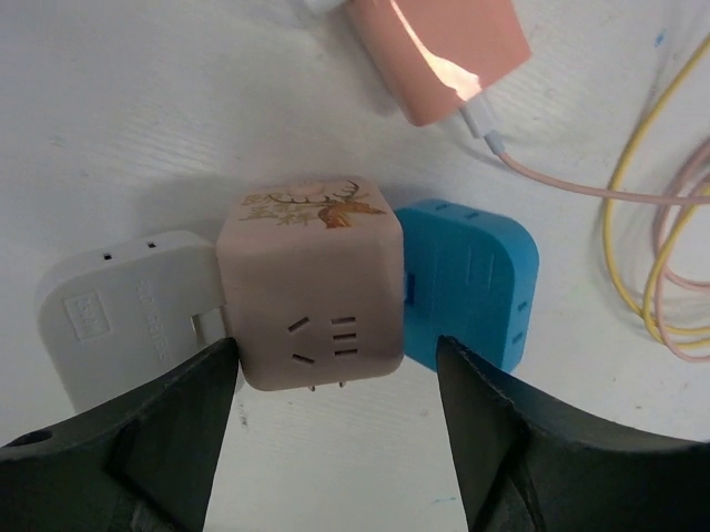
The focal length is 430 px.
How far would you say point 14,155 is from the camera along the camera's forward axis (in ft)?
0.506

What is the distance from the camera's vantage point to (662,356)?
243 mm

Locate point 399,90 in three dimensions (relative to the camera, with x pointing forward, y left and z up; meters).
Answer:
(0.135, -0.012, 0.056)

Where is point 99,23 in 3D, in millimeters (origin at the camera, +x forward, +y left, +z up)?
(140, 86, 81)

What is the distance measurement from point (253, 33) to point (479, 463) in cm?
14.9

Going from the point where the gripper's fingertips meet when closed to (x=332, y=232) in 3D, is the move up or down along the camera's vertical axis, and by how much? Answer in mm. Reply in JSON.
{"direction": "up", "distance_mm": 35}

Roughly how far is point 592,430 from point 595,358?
0.191 meters

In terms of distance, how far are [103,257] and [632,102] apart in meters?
0.205

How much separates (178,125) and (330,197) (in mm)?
63

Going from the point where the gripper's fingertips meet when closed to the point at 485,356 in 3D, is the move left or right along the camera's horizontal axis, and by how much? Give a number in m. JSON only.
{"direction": "right", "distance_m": 0.050}

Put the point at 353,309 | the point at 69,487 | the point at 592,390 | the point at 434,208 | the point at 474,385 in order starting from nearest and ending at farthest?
the point at 69,487, the point at 474,385, the point at 353,309, the point at 434,208, the point at 592,390

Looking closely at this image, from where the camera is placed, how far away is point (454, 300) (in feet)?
0.494

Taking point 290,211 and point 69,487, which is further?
point 290,211

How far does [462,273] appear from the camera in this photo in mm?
145

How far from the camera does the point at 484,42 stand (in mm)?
125

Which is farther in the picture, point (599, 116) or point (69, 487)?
point (599, 116)

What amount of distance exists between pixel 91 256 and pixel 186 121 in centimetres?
5.9

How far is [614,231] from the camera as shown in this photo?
0.660 feet

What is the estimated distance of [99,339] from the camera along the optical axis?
13.0 centimetres

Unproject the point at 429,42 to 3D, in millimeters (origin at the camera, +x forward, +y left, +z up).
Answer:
(122, -19, 65)

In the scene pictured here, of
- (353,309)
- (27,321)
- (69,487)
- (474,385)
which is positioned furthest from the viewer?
(27,321)

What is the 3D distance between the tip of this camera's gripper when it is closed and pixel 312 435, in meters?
0.110

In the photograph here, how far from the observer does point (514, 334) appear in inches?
5.56

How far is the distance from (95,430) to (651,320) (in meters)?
0.227

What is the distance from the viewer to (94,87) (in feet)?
0.485

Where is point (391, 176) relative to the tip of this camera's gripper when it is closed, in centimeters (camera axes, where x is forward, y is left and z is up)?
(2.7, -2.0, 6.2)

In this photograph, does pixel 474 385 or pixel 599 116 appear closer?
pixel 474 385
